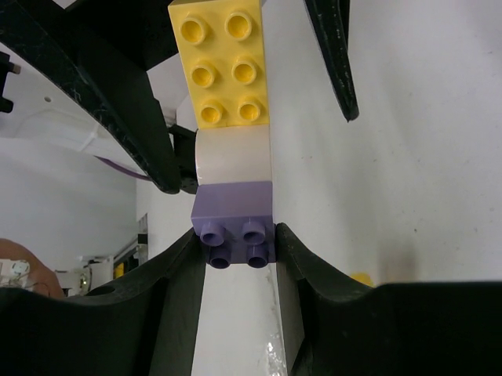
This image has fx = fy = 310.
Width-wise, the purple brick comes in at 3.1 centimetres.
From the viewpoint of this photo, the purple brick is 11.8 centimetres away.
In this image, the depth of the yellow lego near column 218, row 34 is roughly 10.7 centimetres.
